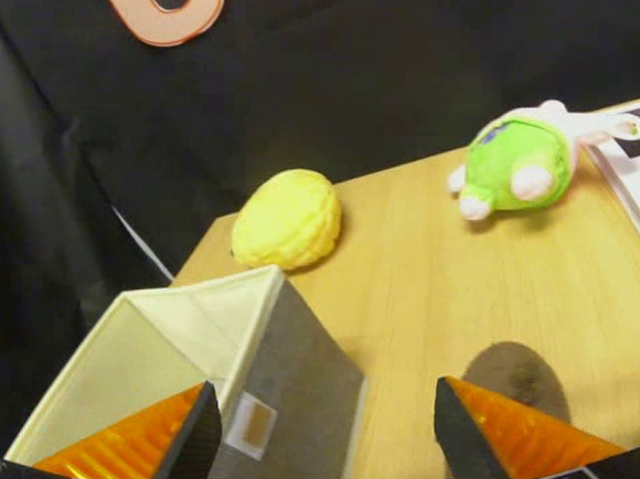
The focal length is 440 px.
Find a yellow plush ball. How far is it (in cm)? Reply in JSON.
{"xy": [287, 220], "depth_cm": 54.1}
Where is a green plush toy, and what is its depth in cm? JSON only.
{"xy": [517, 163], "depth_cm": 39.7}
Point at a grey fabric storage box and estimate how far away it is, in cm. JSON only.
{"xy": [269, 436], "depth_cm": 22.0}
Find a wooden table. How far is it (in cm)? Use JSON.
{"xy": [591, 296], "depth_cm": 32.4}
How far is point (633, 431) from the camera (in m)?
0.20
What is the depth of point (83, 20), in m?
0.78
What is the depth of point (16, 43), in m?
0.83
